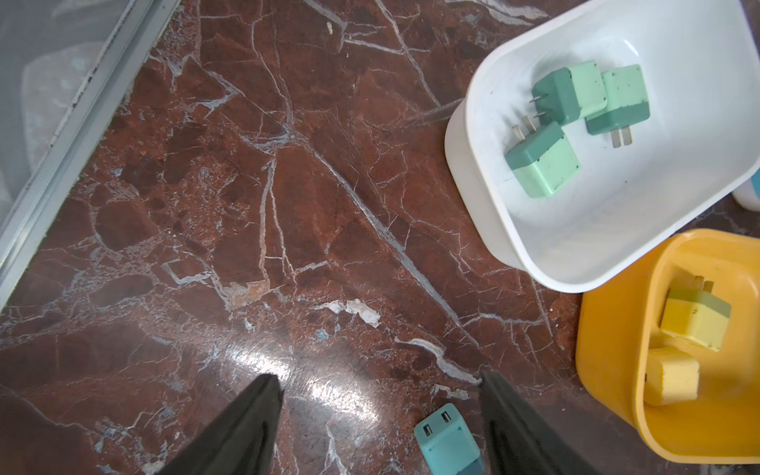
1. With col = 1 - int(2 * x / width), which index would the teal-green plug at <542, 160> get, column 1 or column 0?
column 0
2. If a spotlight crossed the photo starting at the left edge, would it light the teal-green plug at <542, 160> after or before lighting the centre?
after
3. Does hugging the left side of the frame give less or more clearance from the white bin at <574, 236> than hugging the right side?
more
